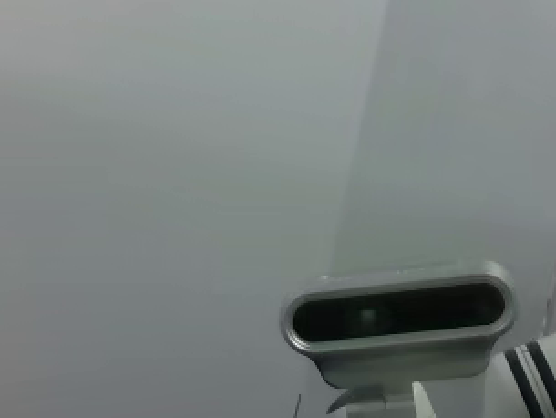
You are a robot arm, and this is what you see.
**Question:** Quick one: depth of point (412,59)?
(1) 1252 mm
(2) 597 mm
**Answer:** 1

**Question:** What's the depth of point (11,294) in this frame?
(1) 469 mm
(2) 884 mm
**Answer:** 2

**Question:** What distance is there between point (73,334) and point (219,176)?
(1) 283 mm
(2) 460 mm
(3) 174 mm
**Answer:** 3

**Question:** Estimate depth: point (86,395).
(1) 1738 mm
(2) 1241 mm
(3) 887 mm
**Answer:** 3

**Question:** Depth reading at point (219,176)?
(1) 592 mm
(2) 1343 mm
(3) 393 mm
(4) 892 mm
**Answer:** 4

